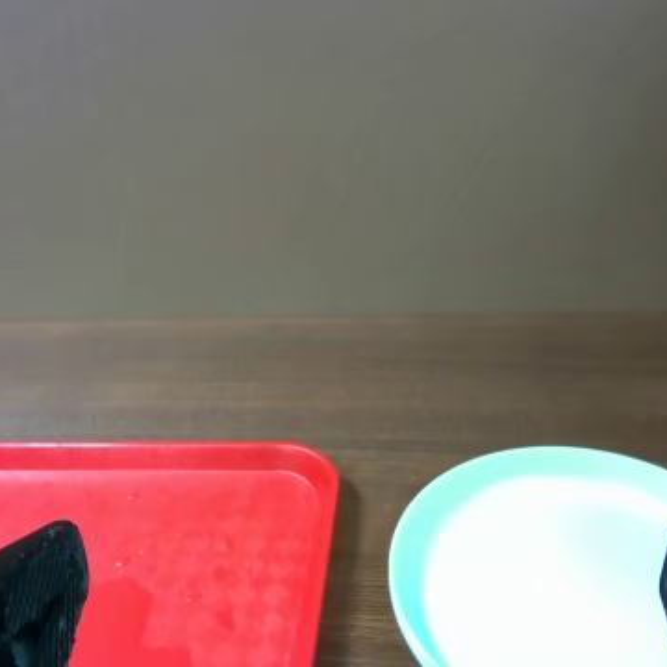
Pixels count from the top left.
To grab the plate at pixel (566, 556), do I steer left or right?
right
Looking down the gripper's axis, how far ahead of the tips is the plate at pixel (566, 556)? (in centimeters)
17.3
Vertical misalignment, gripper frame, to the plate at pixel (566, 556): how much and which way? (in centimeters) Positive means up.
-17.5
